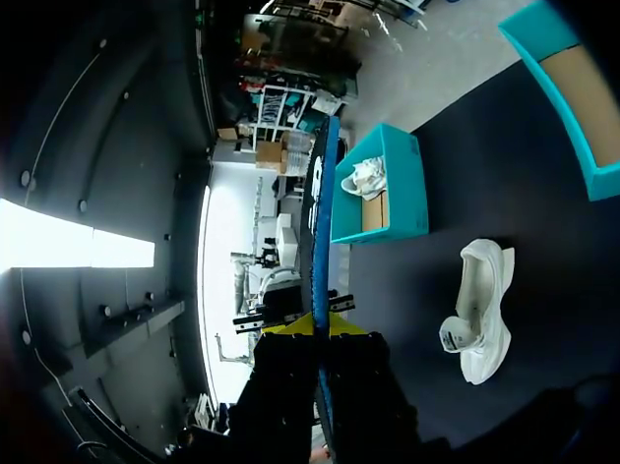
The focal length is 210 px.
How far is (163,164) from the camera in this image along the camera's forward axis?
3341 mm

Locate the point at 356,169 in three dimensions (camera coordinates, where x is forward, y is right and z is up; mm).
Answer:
(664, 156, 212)

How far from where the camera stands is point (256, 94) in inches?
107.81

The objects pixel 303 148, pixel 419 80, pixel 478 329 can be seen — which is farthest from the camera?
pixel 303 148

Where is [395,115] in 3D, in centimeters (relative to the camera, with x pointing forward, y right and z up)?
(176.1, 85.7, 121.5)

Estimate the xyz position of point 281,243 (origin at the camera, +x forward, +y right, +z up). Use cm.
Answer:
(217.3, -29.7, -11.9)

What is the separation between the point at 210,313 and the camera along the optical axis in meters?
4.22

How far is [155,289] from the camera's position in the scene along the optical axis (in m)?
3.30

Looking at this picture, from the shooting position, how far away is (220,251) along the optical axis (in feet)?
14.53

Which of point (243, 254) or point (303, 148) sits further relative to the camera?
point (303, 148)

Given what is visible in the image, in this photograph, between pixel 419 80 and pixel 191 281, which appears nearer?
pixel 419 80

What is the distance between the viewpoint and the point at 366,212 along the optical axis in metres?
0.80

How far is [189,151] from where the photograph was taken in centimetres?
431.8

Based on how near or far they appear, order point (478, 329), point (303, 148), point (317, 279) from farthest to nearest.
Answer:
point (303, 148) > point (478, 329) > point (317, 279)

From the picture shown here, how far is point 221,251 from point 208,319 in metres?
1.72

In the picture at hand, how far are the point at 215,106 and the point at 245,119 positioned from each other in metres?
1.14

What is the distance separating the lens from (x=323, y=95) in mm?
2739

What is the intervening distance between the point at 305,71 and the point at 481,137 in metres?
3.20

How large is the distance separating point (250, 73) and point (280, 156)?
1467 millimetres

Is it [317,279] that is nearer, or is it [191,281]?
[317,279]

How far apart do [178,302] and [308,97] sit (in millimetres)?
4912

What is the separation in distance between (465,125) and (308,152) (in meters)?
2.62

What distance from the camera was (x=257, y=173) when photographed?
15.575 ft
